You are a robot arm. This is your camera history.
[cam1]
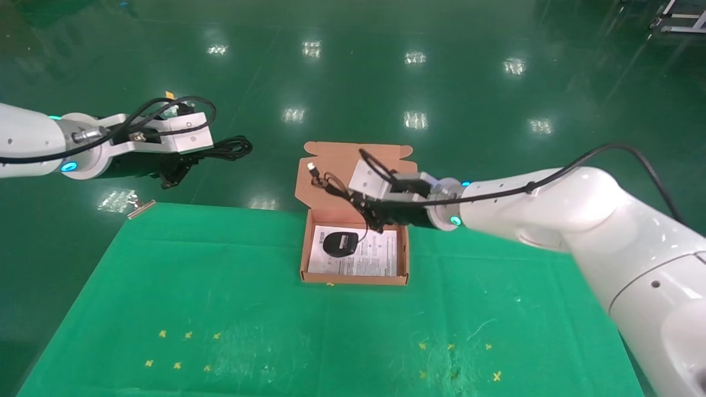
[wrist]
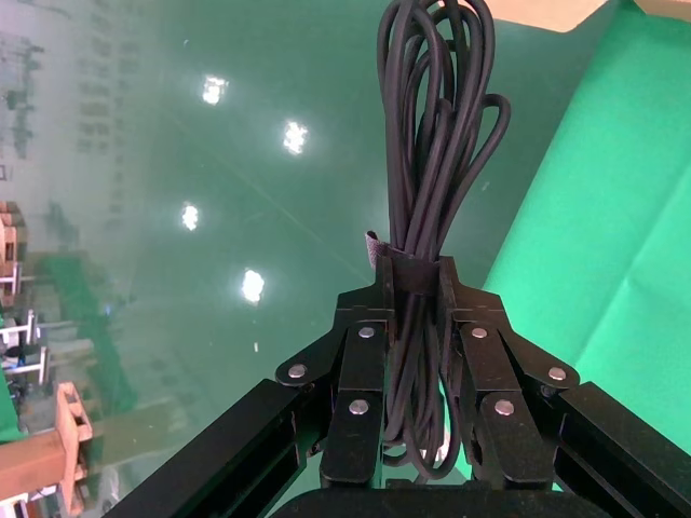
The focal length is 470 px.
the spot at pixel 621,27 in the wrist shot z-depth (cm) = 36.7
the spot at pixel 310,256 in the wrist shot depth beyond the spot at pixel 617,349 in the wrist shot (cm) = 30.6
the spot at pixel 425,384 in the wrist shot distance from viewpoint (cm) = 16.1
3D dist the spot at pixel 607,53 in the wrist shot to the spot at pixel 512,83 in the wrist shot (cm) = 8.8
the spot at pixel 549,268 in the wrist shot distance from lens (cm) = 43.0
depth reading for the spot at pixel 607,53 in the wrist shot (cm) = 37.7
